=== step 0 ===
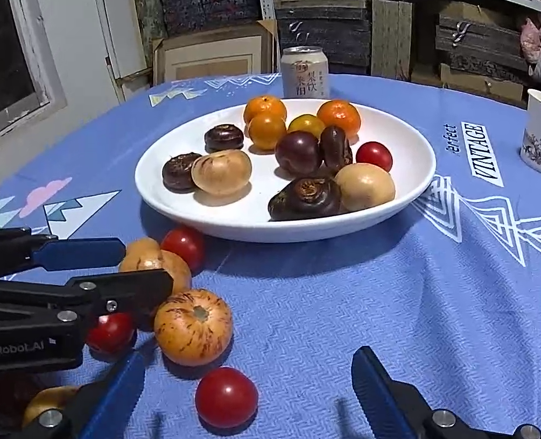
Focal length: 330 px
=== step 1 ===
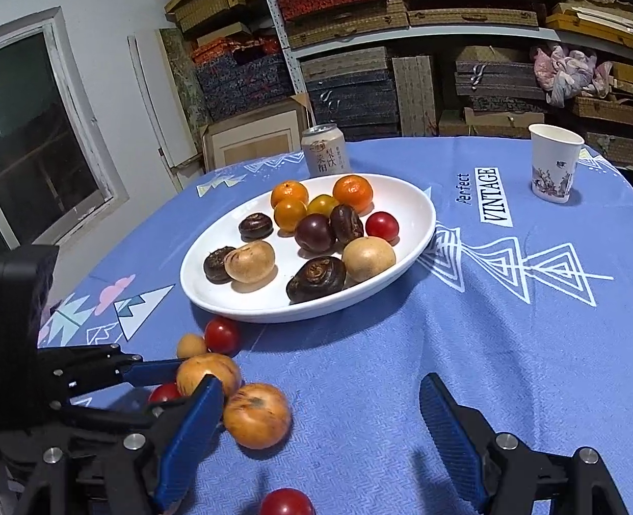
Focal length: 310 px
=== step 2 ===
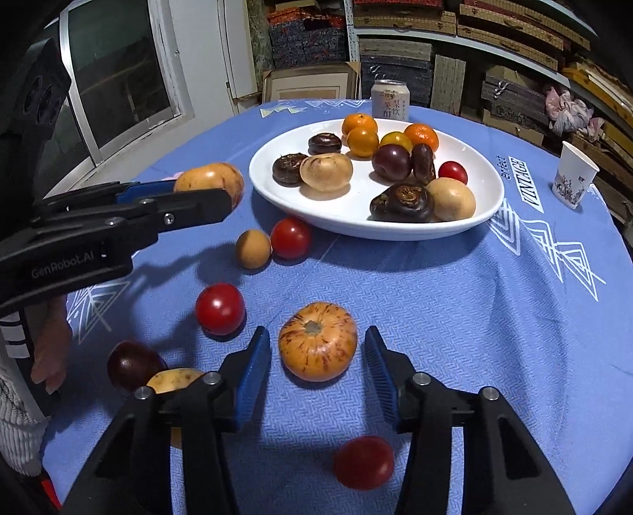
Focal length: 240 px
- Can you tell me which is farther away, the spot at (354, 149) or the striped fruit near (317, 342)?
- the spot at (354, 149)
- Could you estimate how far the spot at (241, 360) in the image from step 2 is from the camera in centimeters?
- 8.9 cm
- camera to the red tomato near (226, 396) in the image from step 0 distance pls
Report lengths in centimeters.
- 12.2 cm
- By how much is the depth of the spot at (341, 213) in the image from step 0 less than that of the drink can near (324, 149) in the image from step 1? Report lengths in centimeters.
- 22.4 cm
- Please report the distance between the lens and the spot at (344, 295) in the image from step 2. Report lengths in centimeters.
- 15.8 cm
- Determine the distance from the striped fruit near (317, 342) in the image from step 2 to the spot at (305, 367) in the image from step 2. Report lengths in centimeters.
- 1.3 cm
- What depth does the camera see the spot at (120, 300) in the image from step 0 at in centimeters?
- 13.1 cm
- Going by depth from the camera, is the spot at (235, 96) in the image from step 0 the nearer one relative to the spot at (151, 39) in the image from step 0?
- yes
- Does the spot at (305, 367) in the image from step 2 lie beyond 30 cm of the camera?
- no
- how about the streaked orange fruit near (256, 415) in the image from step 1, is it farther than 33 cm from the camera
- no
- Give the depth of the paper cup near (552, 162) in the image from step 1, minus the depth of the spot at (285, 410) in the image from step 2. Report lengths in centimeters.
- 16.5 cm
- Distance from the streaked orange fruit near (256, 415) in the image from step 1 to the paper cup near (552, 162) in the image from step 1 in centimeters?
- 38.8 cm
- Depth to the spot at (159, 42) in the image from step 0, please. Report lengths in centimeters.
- 147.0 cm
